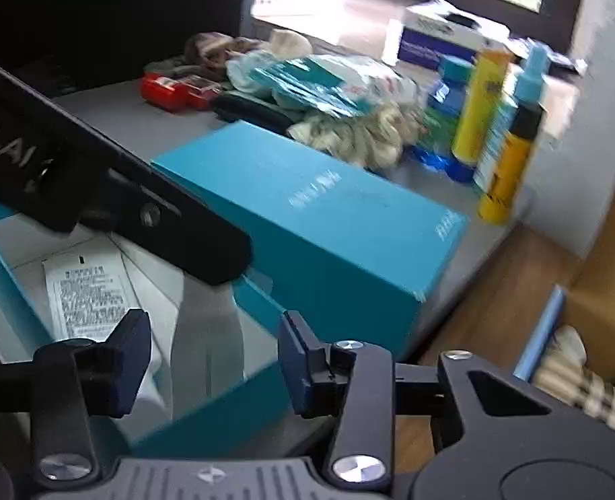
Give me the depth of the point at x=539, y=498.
5.4 cm
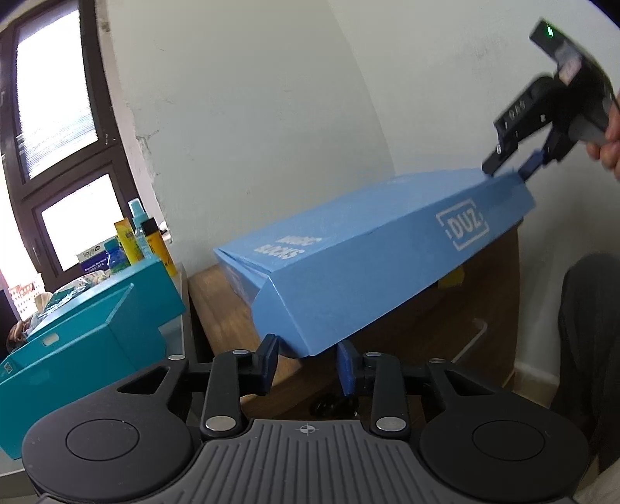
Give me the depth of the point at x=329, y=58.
59.3 cm
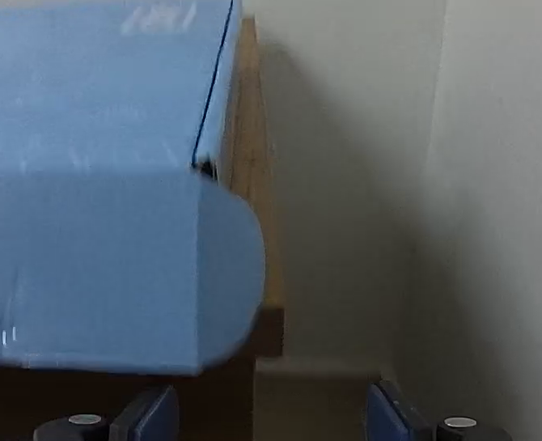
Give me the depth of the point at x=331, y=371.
79.6 cm
